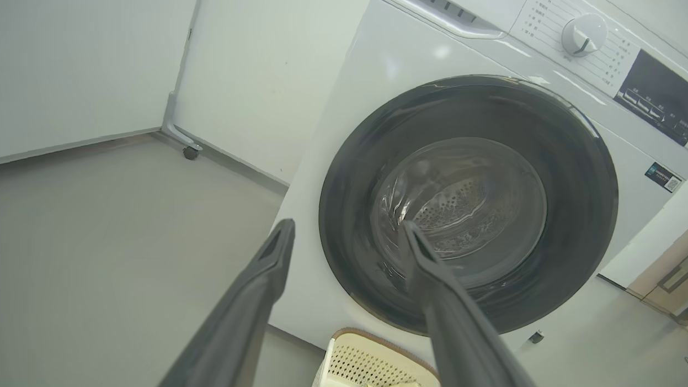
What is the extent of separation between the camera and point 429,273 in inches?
3.17

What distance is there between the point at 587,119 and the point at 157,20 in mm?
1235

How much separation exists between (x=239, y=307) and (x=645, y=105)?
0.622m

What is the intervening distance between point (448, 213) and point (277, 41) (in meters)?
0.882

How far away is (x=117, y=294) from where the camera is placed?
1.916 ft

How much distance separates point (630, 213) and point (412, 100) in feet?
1.454

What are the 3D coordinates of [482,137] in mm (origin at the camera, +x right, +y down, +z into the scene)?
(223, -90, 433)

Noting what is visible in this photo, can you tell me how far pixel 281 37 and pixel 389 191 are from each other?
80.1cm

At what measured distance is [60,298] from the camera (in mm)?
523

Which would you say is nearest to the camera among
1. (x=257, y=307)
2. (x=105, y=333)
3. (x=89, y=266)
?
(x=257, y=307)

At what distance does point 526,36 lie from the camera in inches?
15.11

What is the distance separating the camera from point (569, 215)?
1.442ft

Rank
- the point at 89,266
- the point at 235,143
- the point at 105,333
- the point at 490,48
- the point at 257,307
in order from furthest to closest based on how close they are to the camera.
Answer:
the point at 235,143
the point at 89,266
the point at 105,333
the point at 490,48
the point at 257,307

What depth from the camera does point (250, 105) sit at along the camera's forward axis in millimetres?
1090

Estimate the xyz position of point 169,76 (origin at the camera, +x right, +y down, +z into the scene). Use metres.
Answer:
(-0.714, -0.478, 1.085)

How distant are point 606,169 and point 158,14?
50.47 inches

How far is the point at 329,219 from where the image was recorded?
476mm

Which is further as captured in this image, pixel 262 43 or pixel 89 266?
pixel 262 43

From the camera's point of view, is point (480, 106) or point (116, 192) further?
point (116, 192)

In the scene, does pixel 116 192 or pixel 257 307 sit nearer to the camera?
pixel 257 307

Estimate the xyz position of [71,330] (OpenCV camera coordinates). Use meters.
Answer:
(-0.509, 0.256, 0.488)

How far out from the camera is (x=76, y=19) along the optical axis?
2.139ft

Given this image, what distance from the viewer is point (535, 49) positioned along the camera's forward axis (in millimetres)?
387
